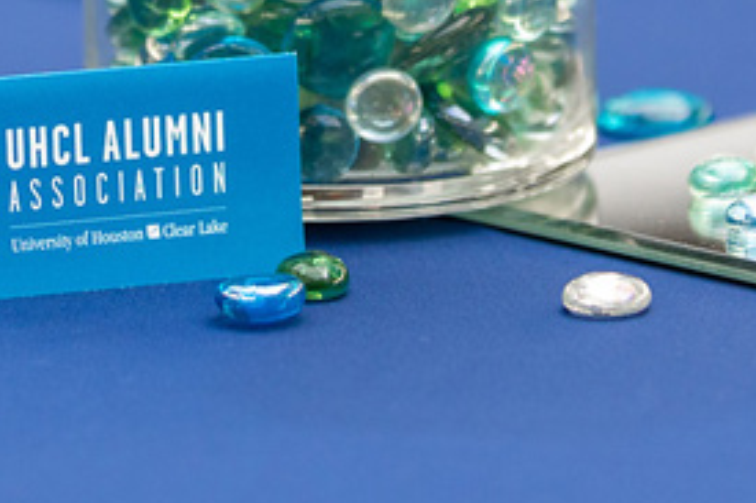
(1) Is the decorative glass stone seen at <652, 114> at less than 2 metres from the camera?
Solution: yes
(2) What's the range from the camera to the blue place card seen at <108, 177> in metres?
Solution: 1.040
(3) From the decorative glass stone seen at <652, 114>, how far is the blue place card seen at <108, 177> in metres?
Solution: 0.180
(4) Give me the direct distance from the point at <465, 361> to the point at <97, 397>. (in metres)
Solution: 0.082
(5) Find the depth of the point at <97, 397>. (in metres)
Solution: 0.975
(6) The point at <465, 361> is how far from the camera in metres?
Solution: 0.993
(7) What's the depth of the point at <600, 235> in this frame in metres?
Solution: 1.063
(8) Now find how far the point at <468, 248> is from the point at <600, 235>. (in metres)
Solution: 0.031
